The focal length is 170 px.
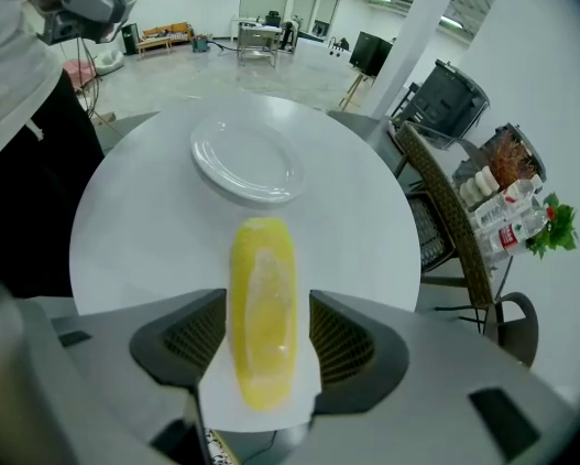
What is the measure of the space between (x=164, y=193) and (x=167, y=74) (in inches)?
140.19

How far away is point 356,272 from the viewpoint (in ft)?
0.649

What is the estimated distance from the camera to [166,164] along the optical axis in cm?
17.0

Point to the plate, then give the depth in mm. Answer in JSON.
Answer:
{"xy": [208, 155], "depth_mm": 184}

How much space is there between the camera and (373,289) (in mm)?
196

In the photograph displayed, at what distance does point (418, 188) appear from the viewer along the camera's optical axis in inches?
32.22

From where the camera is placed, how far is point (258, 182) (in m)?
0.196

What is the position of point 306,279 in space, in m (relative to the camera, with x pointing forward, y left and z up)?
(0.180, -0.018, -0.051)

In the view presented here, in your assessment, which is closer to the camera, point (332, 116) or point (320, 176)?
point (320, 176)

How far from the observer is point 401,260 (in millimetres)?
220

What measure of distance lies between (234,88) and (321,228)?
2716mm

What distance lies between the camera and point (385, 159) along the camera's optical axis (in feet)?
4.760

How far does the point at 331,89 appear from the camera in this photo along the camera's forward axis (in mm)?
2456

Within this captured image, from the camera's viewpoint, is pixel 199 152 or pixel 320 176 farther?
pixel 320 176

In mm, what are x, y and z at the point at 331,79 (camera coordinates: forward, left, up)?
(2702, -1019, 3227)

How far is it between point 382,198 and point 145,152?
14.44 inches

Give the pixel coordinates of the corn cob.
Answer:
(261, 260)

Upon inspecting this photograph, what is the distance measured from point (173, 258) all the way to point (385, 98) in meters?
2.418

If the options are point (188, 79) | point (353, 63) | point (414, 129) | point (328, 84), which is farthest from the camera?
point (328, 84)
